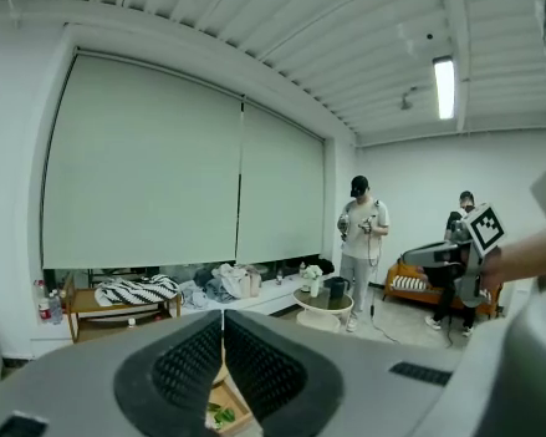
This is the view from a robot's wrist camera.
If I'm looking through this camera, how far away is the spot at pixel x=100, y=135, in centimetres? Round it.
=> 95
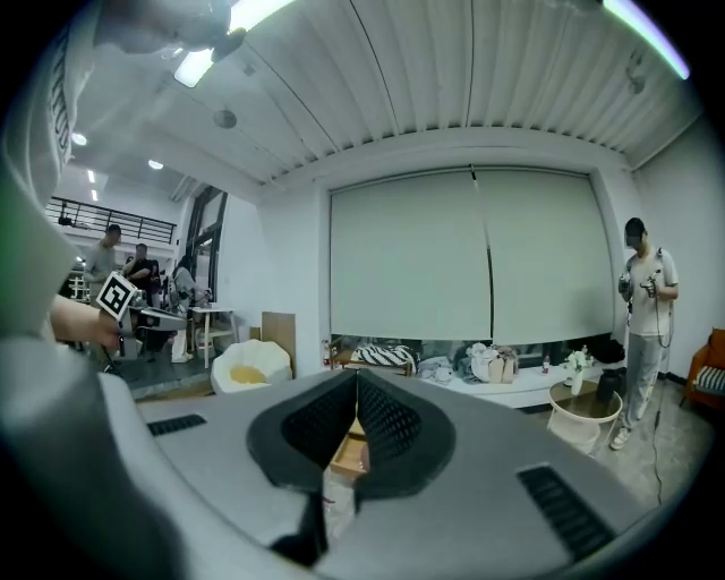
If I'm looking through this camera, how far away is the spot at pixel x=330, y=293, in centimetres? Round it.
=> 202
